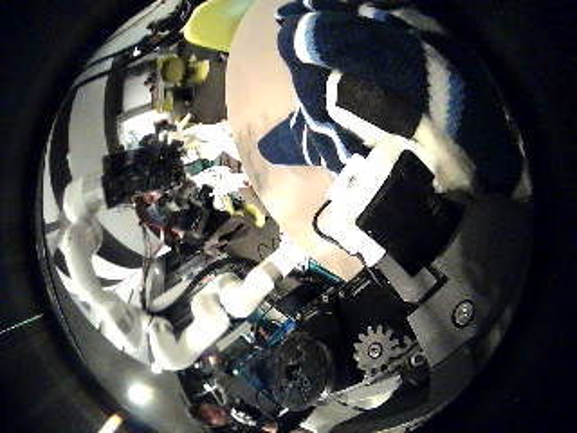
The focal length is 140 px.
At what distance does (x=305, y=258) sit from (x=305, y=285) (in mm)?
153

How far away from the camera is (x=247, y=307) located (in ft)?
1.12

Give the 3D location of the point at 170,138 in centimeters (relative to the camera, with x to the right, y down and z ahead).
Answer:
(-19.6, -13.0, 17.1)

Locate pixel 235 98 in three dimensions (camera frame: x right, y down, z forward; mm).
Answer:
(-141, -333, 306)

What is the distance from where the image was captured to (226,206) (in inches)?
57.72

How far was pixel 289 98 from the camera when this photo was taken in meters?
0.22

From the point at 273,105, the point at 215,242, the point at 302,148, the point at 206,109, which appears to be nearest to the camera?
the point at 302,148

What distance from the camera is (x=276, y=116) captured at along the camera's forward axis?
25.6 centimetres

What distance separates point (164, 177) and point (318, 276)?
1.895 feet

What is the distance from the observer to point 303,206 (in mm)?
325

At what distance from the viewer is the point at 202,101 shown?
1.80 meters

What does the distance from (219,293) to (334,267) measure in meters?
0.35

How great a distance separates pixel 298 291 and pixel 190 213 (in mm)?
493

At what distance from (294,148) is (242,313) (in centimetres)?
43.8

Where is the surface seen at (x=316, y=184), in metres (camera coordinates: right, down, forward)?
(0.067, -0.058, 0.273)

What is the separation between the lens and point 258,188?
1.372 feet

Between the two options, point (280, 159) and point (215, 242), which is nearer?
point (280, 159)

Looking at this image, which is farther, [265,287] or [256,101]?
[265,287]

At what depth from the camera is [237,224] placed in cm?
145.7

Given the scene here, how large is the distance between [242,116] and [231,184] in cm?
54.3

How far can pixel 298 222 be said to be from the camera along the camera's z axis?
363 mm

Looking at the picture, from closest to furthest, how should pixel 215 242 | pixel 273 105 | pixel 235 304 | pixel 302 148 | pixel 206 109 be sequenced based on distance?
pixel 302 148 < pixel 273 105 < pixel 235 304 < pixel 215 242 < pixel 206 109

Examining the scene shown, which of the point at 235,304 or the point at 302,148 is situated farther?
the point at 235,304
